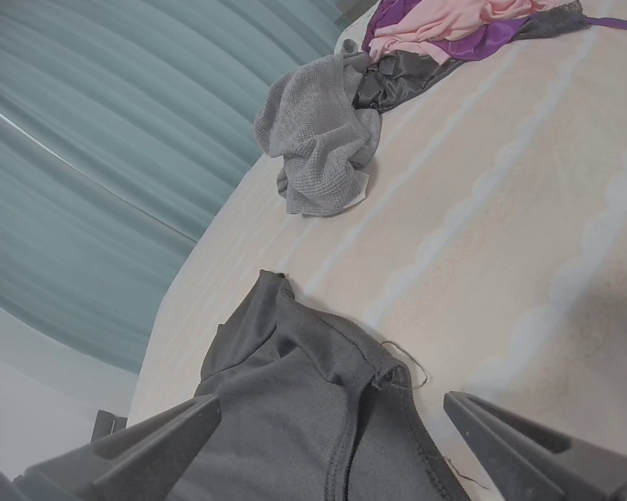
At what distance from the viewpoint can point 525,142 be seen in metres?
0.12

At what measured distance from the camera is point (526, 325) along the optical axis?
8.0cm

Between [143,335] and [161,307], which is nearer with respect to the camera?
[161,307]

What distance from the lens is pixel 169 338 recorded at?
0.60 metres

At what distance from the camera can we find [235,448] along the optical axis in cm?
16.7

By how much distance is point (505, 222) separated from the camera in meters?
0.11

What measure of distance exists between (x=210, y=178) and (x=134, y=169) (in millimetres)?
460

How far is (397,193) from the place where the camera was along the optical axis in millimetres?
198

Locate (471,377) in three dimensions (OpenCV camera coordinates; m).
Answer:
(0.070, 0.055, 0.087)

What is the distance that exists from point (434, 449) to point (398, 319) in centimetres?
7.1

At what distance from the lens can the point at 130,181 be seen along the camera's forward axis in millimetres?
1235

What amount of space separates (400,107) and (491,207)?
0.23 m

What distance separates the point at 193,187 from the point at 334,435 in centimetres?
151.8

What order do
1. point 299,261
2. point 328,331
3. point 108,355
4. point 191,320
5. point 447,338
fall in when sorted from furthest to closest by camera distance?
point 108,355, point 191,320, point 299,261, point 328,331, point 447,338

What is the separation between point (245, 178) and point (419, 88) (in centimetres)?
86.7

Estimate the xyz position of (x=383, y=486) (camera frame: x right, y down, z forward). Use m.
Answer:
(0.032, 0.109, 0.081)

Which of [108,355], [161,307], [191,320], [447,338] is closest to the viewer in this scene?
[447,338]

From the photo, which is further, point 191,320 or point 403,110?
point 191,320

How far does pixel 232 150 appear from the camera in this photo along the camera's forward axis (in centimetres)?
132.4

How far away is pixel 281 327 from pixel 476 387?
0.434ft

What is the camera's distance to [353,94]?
30.6cm

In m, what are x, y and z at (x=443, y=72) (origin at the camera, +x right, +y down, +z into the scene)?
(0.157, -0.227, 0.250)
